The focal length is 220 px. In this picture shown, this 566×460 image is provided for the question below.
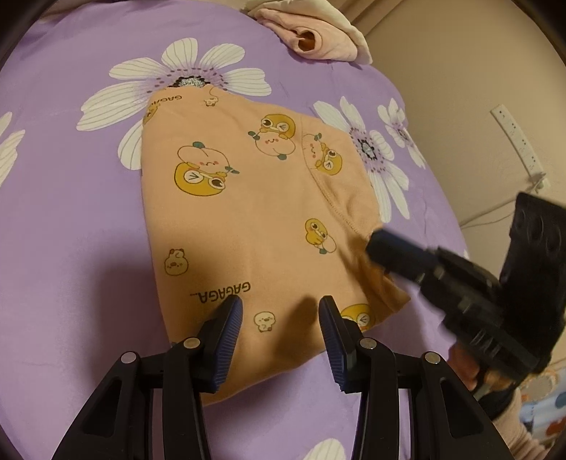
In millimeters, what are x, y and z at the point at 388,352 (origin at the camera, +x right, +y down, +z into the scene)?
(40, 45, 67)

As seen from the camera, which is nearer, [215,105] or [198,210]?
[198,210]

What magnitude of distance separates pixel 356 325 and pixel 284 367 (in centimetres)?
5.8

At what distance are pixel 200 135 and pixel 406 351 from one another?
0.295m

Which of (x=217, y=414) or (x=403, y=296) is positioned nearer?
(x=217, y=414)

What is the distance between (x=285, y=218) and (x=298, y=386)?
119 millimetres

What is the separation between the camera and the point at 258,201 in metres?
0.149

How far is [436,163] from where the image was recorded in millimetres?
850

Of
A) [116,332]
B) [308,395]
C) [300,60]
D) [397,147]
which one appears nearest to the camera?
[116,332]

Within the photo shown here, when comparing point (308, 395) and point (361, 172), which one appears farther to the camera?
point (361, 172)

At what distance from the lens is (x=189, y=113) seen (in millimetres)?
150

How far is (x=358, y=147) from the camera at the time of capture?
331mm

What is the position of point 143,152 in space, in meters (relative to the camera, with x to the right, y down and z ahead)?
(-0.101, -0.058, 0.133)

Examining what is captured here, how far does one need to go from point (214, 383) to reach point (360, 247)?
151 mm

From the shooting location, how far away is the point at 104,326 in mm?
86

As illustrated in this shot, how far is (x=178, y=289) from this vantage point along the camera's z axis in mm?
102

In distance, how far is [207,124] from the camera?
15.6 cm

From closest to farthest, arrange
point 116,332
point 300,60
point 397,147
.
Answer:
point 116,332 < point 300,60 < point 397,147

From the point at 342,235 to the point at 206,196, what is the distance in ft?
0.354

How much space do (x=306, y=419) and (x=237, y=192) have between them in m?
0.167

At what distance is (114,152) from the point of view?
0.136 meters

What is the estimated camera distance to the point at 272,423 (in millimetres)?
104

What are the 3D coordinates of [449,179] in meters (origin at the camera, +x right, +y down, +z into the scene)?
(0.776, -0.251, 0.809)
